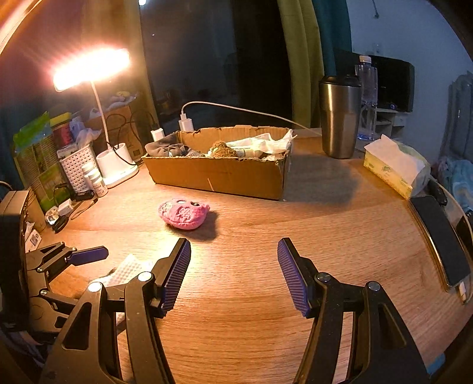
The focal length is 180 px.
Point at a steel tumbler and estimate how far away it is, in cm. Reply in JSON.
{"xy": [340, 118], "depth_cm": 27.3}
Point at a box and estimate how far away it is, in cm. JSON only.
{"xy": [216, 174], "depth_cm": 26.5}
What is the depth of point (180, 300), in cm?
15.6
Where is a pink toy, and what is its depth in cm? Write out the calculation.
Pixel: (183, 214)
Opposite edges: (179, 229), (185, 199)
Span in pixels = √((185 − 179)² + (229 − 199)²) = 31 px
Actual span ≈ 4.0 cm
Depth = focal length × actual span ÷ span in pixels = 180 × 4.0 ÷ 31 = 23.2 cm
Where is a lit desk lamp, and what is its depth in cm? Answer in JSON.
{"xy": [115, 165], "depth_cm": 39.4}
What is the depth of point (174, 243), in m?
0.220
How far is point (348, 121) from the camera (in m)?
0.270
